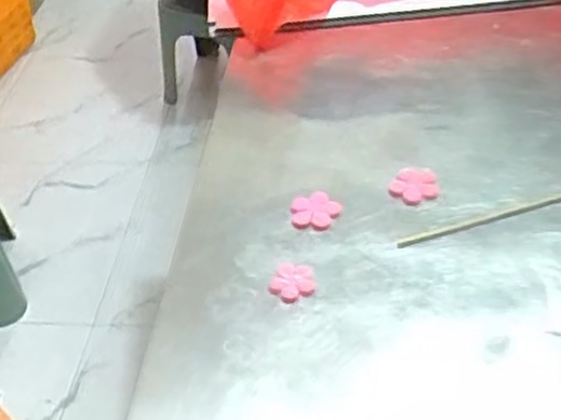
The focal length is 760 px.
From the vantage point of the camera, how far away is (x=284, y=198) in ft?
1.816

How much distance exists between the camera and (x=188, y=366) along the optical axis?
0.441 metres

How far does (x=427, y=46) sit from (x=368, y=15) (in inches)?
2.67

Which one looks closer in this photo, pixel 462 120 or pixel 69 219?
pixel 462 120

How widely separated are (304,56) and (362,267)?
11.54 inches

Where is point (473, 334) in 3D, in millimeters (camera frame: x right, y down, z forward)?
(112, 72, 448)

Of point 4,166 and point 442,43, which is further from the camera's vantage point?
point 4,166

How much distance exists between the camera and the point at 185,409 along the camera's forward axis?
42.5 cm

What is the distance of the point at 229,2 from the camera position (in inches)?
28.60

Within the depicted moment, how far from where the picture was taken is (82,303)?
160.7 cm

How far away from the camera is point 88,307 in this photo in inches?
62.81

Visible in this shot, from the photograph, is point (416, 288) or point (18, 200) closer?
point (416, 288)

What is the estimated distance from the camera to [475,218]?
519 mm

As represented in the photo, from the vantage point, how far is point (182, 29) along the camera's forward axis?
2067 millimetres

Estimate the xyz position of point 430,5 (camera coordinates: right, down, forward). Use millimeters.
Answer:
(151, -205, 751)

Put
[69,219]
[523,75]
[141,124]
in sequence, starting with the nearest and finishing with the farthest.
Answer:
[523,75] < [69,219] < [141,124]

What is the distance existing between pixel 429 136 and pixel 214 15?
292 millimetres

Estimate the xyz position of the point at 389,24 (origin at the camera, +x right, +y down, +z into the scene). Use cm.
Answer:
(10.7, -18.3, 73.8)

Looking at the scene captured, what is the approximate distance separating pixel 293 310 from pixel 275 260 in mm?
42

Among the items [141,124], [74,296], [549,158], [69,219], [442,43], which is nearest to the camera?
[549,158]

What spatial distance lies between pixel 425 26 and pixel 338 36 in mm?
85

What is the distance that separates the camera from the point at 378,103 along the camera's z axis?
64.7cm

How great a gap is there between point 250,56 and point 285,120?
11.8cm
